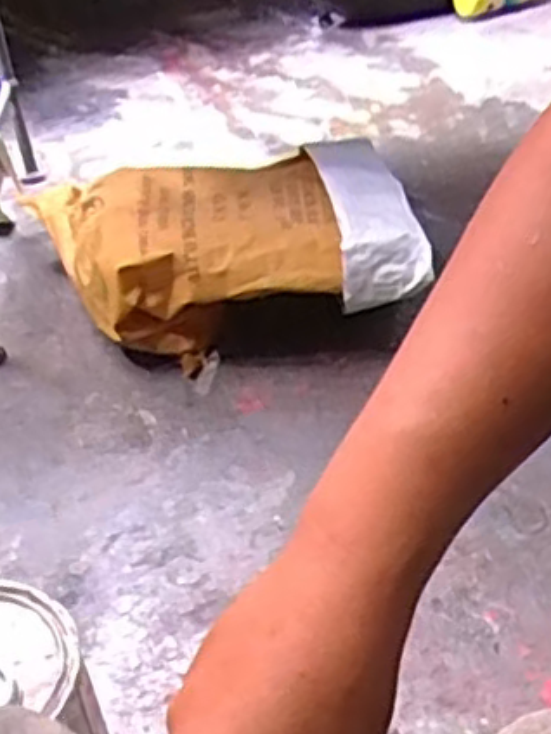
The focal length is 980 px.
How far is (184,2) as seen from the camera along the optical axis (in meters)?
2.425

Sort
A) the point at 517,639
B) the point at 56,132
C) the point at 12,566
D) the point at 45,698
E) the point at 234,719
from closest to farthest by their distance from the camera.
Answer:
the point at 234,719 → the point at 45,698 → the point at 517,639 → the point at 12,566 → the point at 56,132

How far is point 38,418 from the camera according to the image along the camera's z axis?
1.178 metres

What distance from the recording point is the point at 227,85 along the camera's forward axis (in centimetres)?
201.2

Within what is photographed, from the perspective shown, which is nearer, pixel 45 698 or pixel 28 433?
pixel 45 698

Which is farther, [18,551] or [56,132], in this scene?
[56,132]

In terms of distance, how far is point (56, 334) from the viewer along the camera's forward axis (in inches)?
52.71

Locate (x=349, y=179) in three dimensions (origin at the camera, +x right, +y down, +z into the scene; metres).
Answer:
(0.091, -0.226, 1.238)

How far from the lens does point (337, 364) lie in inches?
47.75

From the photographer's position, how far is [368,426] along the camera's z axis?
1.159 feet

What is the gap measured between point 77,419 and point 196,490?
20.3 cm

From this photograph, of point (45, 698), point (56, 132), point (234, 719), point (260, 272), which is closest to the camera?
point (234, 719)

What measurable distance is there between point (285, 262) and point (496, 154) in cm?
63.1

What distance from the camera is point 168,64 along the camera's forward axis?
2120mm

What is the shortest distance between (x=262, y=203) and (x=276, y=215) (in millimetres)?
42

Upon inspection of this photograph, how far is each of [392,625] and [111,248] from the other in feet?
3.071

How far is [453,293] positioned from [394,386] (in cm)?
4.4

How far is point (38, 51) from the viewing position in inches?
88.29

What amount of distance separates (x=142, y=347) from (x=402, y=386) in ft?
2.946

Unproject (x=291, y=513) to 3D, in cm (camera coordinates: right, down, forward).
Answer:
(1.7, 15.4, 101.6)

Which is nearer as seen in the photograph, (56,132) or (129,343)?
(129,343)

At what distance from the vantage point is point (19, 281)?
1465 millimetres

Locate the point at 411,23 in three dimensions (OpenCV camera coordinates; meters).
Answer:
(0.292, -0.722, 2.188)
